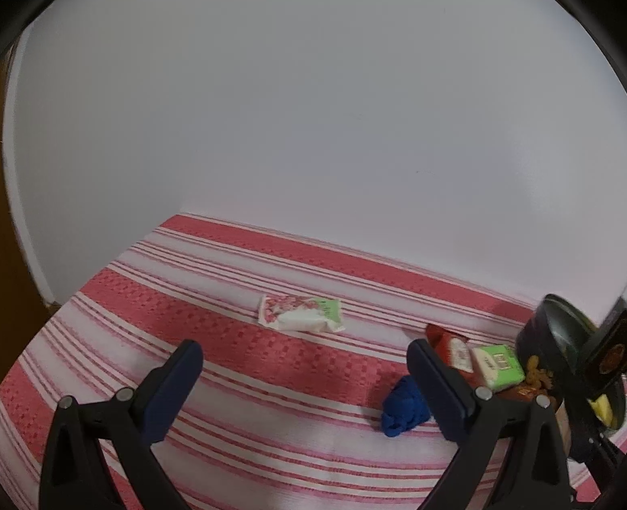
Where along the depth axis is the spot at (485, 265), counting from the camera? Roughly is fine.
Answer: approx. 33 cm
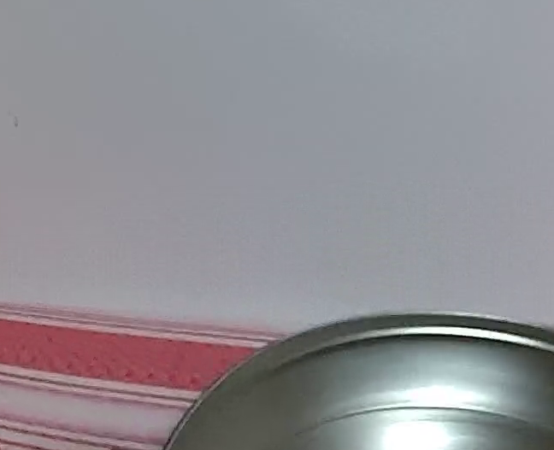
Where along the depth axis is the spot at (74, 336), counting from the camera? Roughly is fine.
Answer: approx. 34 cm
